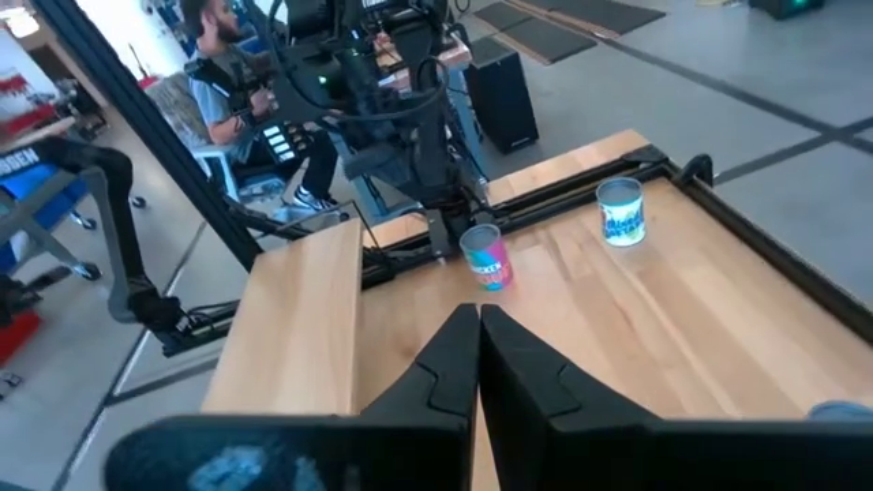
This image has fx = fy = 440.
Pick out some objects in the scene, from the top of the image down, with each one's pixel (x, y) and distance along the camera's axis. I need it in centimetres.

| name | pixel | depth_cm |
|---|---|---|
| black floor mat | [549, 42] | 401.5 |
| black computer tower | [495, 82] | 254.7 |
| wooden board | [599, 153] | 89.7 |
| blue lid | [617, 191] | 66.3 |
| blue and white can | [619, 201] | 64.5 |
| wooden board | [686, 321] | 54.5 |
| wooden board | [289, 348] | 54.3 |

